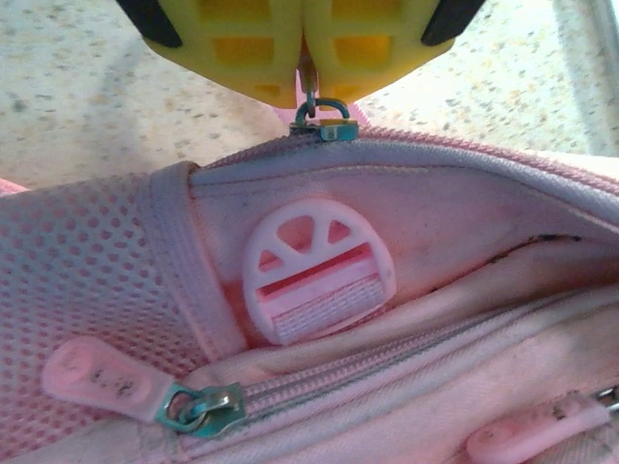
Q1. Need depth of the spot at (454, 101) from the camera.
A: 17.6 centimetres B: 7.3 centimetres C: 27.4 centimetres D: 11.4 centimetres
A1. A: 17.6 centimetres

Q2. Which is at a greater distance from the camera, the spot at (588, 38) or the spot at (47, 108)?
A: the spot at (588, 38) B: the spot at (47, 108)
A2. A: the spot at (588, 38)

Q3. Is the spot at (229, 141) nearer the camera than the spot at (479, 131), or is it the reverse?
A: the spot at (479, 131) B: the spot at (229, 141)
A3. B: the spot at (229, 141)

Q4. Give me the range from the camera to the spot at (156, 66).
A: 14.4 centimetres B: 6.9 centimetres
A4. A: 14.4 centimetres

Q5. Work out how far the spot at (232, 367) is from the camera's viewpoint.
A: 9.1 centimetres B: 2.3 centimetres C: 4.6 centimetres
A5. A: 9.1 centimetres

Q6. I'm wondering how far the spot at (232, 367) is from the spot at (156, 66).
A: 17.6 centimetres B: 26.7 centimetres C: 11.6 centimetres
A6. C: 11.6 centimetres

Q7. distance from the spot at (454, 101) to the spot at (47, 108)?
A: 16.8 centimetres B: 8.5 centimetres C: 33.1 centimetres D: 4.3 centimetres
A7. A: 16.8 centimetres

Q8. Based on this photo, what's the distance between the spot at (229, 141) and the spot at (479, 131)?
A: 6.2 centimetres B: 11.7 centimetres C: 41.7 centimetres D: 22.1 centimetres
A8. B: 11.7 centimetres

